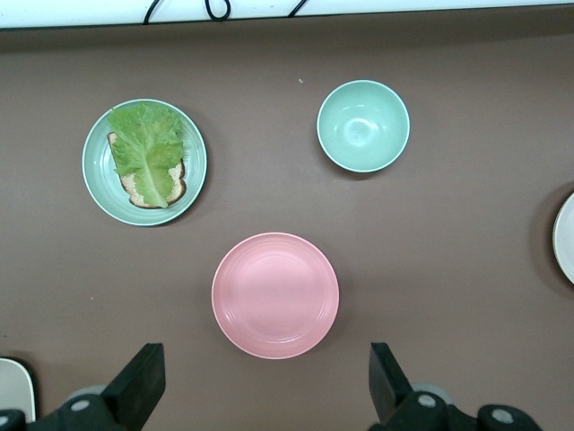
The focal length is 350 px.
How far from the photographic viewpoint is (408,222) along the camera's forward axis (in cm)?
55.5

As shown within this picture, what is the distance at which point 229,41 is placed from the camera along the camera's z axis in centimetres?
56.5

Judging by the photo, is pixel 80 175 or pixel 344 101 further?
pixel 80 175

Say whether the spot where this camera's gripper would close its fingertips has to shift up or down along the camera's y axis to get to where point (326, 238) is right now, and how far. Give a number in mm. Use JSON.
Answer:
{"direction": "up", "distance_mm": 32}

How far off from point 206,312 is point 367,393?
290 mm

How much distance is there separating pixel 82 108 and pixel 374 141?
48.1cm

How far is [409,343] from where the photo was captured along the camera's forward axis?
1.820ft

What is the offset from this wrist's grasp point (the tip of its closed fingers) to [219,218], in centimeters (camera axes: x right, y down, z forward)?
(-10.4, -6.4, 40.0)

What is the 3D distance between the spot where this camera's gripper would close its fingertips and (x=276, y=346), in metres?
0.41

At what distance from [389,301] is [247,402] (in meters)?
0.28

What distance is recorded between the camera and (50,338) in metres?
0.57

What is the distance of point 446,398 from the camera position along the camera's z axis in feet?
1.81

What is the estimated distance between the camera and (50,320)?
1.875ft

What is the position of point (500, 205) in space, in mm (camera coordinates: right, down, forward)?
(337, -23, 551)

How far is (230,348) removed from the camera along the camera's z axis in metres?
0.56

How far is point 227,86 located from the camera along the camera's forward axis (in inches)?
22.22

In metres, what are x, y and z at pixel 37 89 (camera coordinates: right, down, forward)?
(-0.420, -0.216, 0.573)

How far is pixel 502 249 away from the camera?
21.69 inches

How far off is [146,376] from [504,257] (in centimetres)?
57.8

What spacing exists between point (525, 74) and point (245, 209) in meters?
0.50

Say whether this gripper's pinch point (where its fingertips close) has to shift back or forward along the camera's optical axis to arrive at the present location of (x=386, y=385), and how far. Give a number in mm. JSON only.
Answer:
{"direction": "back", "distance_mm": 42}

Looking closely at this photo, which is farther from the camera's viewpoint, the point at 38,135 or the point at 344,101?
the point at 38,135

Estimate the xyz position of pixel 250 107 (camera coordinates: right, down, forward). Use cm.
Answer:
(-6.3, -18.2, 56.3)

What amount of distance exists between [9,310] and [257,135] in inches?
19.86
